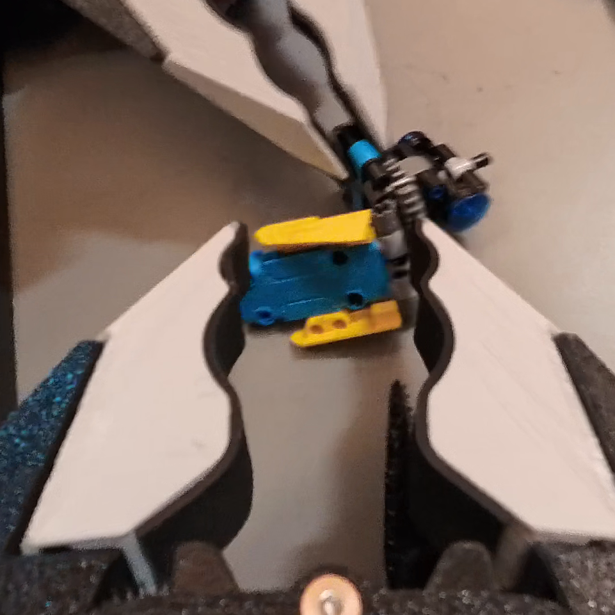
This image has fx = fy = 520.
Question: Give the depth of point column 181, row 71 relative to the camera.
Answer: 15.1 cm

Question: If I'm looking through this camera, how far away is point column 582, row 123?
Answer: 18.2 cm

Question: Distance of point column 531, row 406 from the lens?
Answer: 7.8 cm

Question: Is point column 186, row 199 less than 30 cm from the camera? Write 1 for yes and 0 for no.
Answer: 1

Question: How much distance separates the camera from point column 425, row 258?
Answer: 12.1 cm

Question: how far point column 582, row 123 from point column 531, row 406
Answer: 15.1 cm

